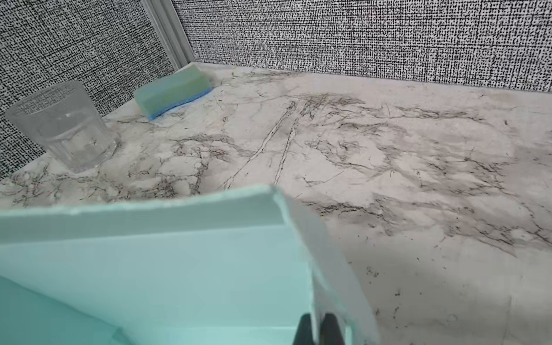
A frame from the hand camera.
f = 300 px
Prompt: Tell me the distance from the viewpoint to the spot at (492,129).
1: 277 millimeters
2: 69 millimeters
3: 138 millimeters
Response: 1

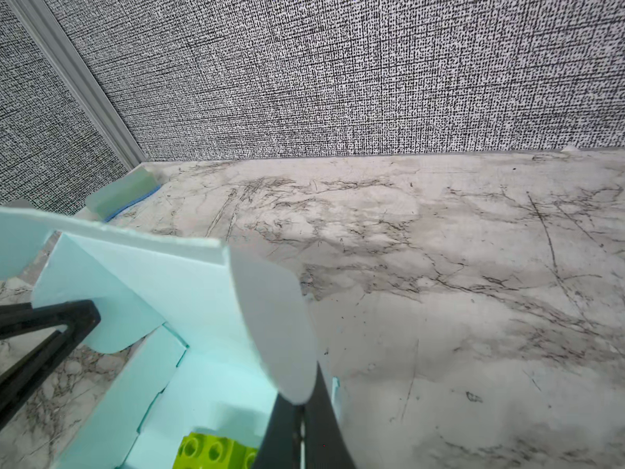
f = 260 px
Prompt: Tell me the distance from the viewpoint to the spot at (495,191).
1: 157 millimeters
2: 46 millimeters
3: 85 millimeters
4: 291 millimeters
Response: 4

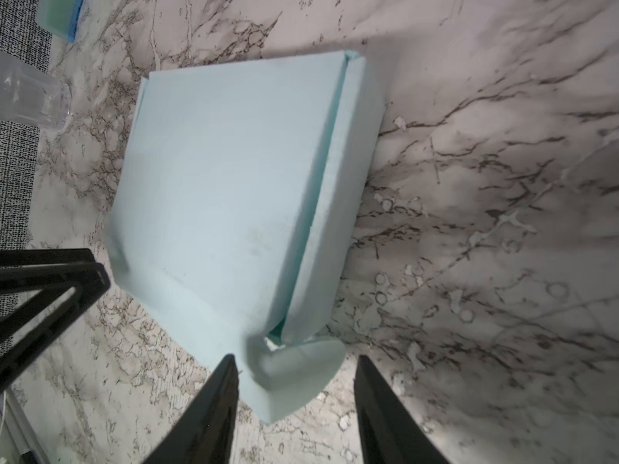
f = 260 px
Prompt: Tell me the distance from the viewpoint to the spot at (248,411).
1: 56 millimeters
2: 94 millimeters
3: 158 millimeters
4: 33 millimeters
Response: 3

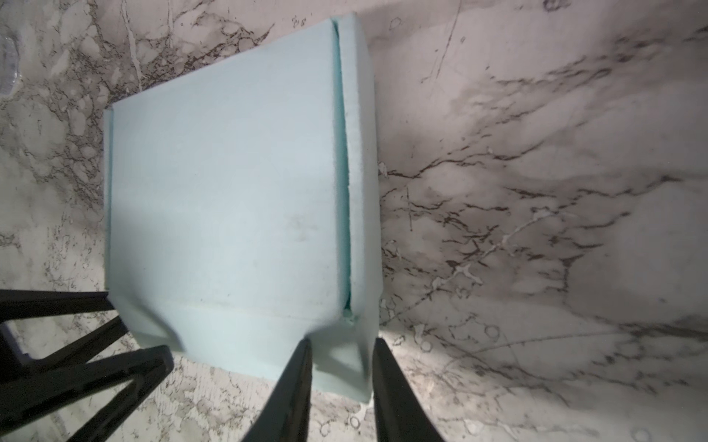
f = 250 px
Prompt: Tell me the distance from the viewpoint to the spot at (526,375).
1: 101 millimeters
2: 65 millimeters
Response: 1

